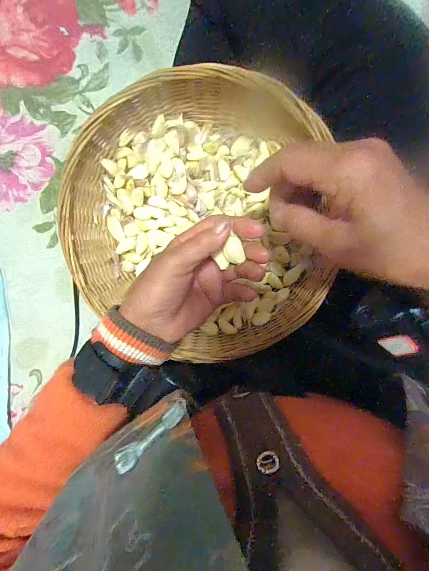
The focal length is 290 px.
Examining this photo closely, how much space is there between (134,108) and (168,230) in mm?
109

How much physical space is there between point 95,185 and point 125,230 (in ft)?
0.164

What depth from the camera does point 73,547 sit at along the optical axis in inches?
5.19

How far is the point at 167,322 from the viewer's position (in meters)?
0.226

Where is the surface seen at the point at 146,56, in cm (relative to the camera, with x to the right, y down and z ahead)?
(-8.7, -29.3, 37.4)

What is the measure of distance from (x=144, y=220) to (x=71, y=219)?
0.065 metres

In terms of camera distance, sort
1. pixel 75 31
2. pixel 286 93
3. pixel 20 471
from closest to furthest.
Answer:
pixel 20 471 < pixel 286 93 < pixel 75 31

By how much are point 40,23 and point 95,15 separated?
0.068m

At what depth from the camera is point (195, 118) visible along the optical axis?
0.931 feet

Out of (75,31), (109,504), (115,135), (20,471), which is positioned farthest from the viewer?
(75,31)

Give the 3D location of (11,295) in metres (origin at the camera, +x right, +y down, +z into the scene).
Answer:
(-0.291, 0.014, 0.420)

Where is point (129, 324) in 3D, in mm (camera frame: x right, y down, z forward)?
(-63, 29, 215)

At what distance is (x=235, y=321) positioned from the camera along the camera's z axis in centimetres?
29.8

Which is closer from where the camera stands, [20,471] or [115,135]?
[20,471]

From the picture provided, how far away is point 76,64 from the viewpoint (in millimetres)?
371

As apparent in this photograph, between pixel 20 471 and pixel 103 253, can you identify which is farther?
pixel 103 253

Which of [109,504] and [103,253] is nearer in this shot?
[109,504]

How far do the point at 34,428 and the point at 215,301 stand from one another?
167 mm

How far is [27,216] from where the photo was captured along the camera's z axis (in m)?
0.398

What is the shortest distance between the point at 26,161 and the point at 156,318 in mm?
323

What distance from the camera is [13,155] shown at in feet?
1.262

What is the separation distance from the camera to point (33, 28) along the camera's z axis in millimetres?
361

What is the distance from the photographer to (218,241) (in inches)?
8.49
